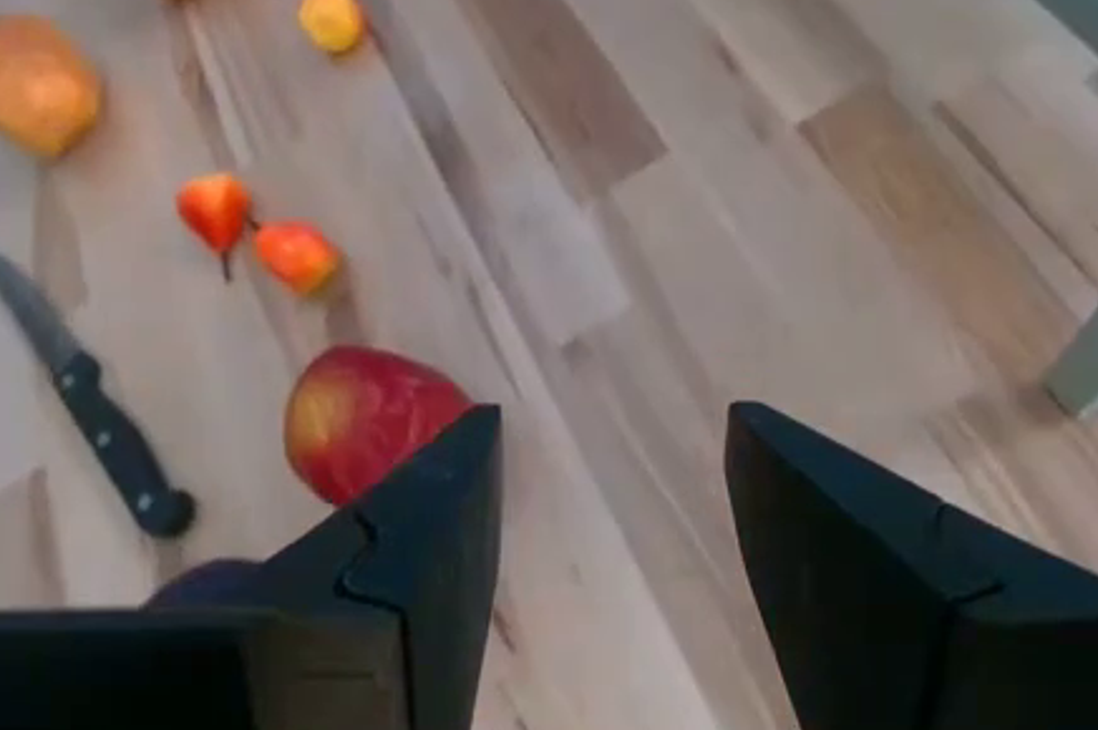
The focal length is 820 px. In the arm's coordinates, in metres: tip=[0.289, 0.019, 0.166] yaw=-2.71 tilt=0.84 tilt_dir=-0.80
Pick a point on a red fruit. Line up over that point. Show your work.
Red fruit: at (361, 416)
Where the gripper would land: (778, 561)
Offset right in the image ≈ -0.119 m
Offset up in the image ≈ 0.043 m
Image right, in the arm's axes = (cos(yaw), sin(yaw)) = (cos(-2.71), sin(-2.71)) = (-0.908, -0.418)
Image up, in the arm's axes = (-sin(yaw), cos(yaw)) = (0.418, -0.908)
Move = offset right * image right + offset up * image up = -0.119 * (-0.908, -0.418) + 0.043 * (0.418, -0.908) = (0.126, 0.011) m
Target = tip + move = (0.289, 0.019) + (0.126, 0.011) = (0.415, 0.030) m
Distance to move = sqrt(0.126^2 + 0.011^2) = 0.126 m
Lined up to begin with (within 0.02 m)? 0.126 >= 0.02, so no
